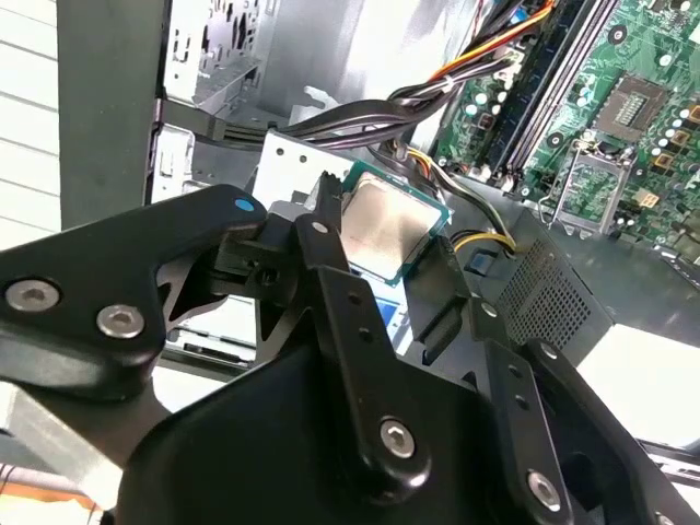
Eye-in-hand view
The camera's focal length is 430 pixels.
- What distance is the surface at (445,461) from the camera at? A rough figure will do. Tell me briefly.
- It's roughly 7 cm from the lens.
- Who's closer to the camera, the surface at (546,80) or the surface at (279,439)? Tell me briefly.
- Should be the surface at (279,439).
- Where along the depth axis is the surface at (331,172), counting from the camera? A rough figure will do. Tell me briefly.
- Depth: 19 cm.
